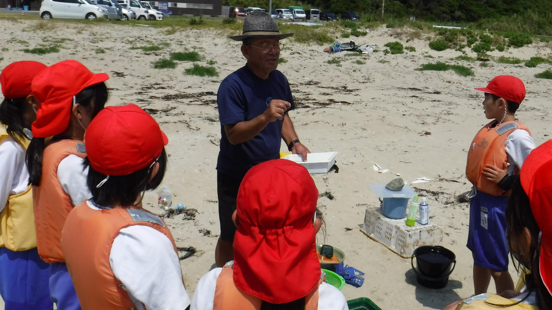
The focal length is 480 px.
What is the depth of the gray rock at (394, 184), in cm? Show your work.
Endpoints: (385, 185), (404, 185)
True size: about 18.1 cm
Size in the image = 404 - 385 = 19 px
Depth = focal length * true size / size in the image = 480 * 18.1 / 19 = 457.3 cm
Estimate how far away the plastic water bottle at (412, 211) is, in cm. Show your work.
Endpoints: (415, 195), (410, 226)
True size: about 31.3 cm
Size in the image = sqrt((415 - 410)^2 + (226 - 195)^2) = 31 px
Depth = focal length * true size / size in the image = 480 * 31.3 / 31 = 484.6 cm
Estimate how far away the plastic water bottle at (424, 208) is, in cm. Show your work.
Endpoints: (423, 196), (423, 224)
True size: about 27.6 cm
Size in the image = 224 - 196 = 28 px
Depth = focal length * true size / size in the image = 480 * 27.6 / 28 = 473.1 cm
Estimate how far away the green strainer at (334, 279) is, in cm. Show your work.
Endpoints: (321, 271), (345, 284)
True size: about 20.8 cm
Size in the image = sqrt((345 - 321)^2 + (284 - 271)^2) = 27 px
Depth = focal length * true size / size in the image = 480 * 20.8 / 27 = 369.8 cm
